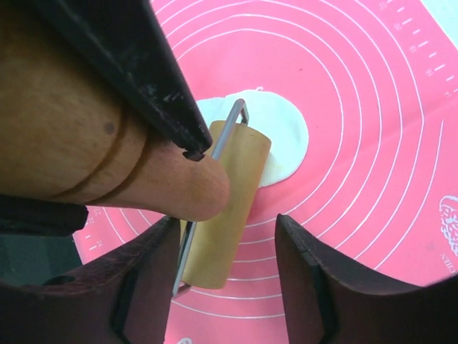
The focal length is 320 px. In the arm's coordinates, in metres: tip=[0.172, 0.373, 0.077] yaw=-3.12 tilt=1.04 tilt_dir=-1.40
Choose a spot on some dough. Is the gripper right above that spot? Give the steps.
Dough: at (277, 119)
Going straight down, the gripper lands at: (227, 217)
Gap right in the image ≈ 0.016 m
Gap up in the image ≈ 0.070 m
Image right, in the arm's axes = (cos(yaw), sin(yaw)) = (cos(-3.12), sin(-3.12)) = (-1.000, -0.022)
Image up, in the arm's axes = (-sin(yaw), cos(yaw)) = (0.022, -1.000)
Move = gap right × image right + gap up × image up = 0.016 × (-1.000, -0.022) + 0.070 × (0.022, -1.000) = (-0.014, -0.070) m
New position = tip + move = (0.172, 0.373) + (-0.014, -0.070) = (0.158, 0.303) m
Distance to move = √((-0.014)² + (-0.070)²) = 0.071 m
Lined up (within 0.02 m)? 0.071 ≥ 0.02, so no
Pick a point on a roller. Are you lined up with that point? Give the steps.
Roller: at (217, 233)
Going straight down, the gripper lands at: (227, 217)
Gap right in the image ≈ -0.014 m
Gap up in the image ≈ -0.008 m
Image right, in the arm's axes = (cos(yaw), sin(yaw)) = (cos(-3.12), sin(-3.12)) = (-1.000, -0.022)
Image up, in the arm's axes = (-sin(yaw), cos(yaw)) = (0.022, -1.000)
Move = gap right × image right + gap up × image up = -0.014 × (-1.000, -0.022) + (-0.008) × (0.022, -1.000) = (0.014, 0.008) m
New position = tip + move = (0.172, 0.373) + (0.014, 0.008) = (0.186, 0.381) m
Distance to move = √(0.014² + 0.008²) = 0.016 m
Lined up (within 0.02 m)? 0.016 < 0.02, so yes
